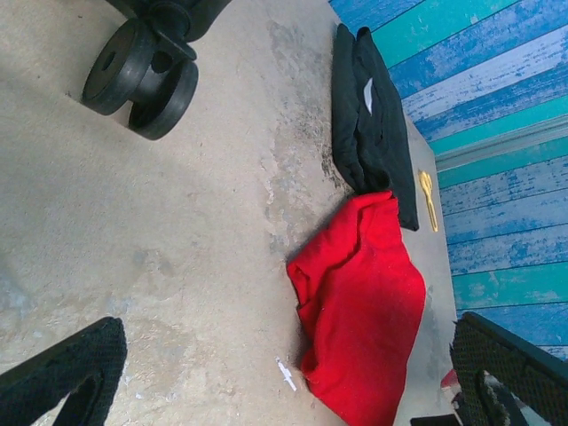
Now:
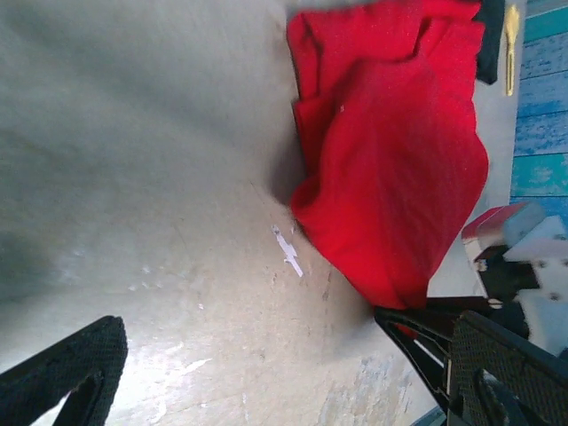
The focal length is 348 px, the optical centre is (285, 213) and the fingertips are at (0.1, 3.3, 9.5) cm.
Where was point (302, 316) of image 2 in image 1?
[298, 421]
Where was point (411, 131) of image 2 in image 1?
[366, 294]
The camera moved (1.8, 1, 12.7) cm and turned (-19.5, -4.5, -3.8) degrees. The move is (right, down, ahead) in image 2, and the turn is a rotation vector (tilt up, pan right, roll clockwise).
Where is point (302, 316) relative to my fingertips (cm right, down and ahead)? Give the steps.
Match in image 1: (298, 421)
Lens distortion: small, but the parallax is too slight for a reliable depth
Estimated depth ≈ 20.2 cm
Right of the camera = (x − centre x) × depth ÷ focal length = (302 − 285) × 20.2 ÷ 348 = 1.0 cm
Down from the camera = (y − centre y) × depth ÷ focal length = (316 − 213) × 20.2 ÷ 348 = 6.0 cm
From the fingertips = (right, down, depth) − fingertips = (1.0, 6.0, 20.2) − (0.1, 3.3, 9.5) = (0.9, 2.7, 10.7) cm
Is that point where the fingertips would close? no
